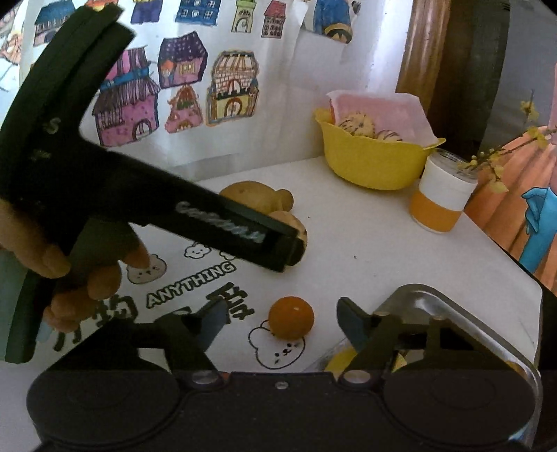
Tell me the distance between the camera and the small orange round fruit seen at <291, 317>. Give it in millimeters. Answer in a sentence.
Its depth is about 176 mm.
At what distance from the camera does point <209, 443> appear? Give it in millimeters. Answer in a sentence.
The camera is 35 mm from point <209, 443>.
What's the range from the camera to point <297, 86>? Give it in millimeters. Answer in a sentence.
That's 367 mm.
How far away from the viewer does point <281, 86> sit? Give it in millimeters. Answer in a sentence.
It's 347 mm away.
Need depth of point <359, 85> from the camera. Give it in millimeters. Tell me briefly.
Estimated at 449 mm.
Please determine whether point <402, 130> is closer to the camera than point <64, 282>.
no
